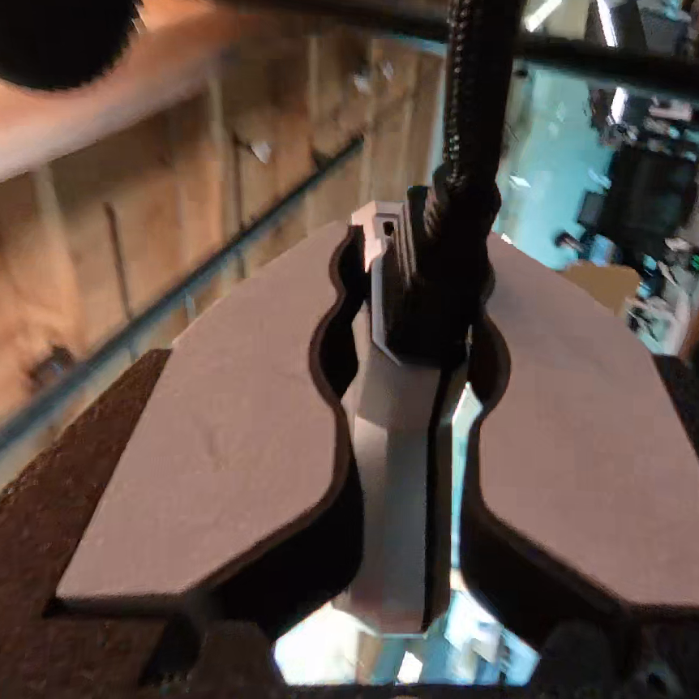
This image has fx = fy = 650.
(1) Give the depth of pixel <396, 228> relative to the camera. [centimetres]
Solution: 13 centimeters
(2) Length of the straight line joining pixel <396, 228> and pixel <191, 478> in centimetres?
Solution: 7 centimeters
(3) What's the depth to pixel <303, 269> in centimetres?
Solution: 11 centimeters
